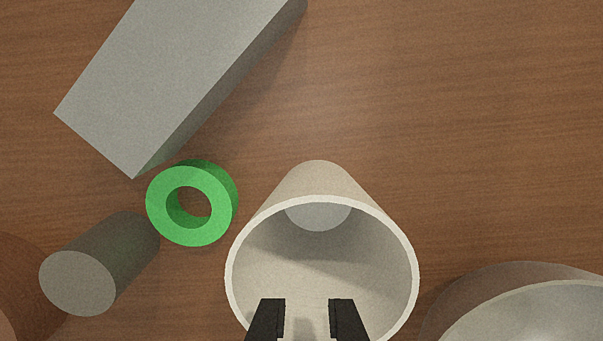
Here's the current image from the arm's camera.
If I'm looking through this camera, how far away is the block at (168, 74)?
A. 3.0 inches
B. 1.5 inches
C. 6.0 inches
C.
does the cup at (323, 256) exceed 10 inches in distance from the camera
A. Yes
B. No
B.
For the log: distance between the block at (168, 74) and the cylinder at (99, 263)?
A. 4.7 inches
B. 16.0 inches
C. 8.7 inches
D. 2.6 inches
A.
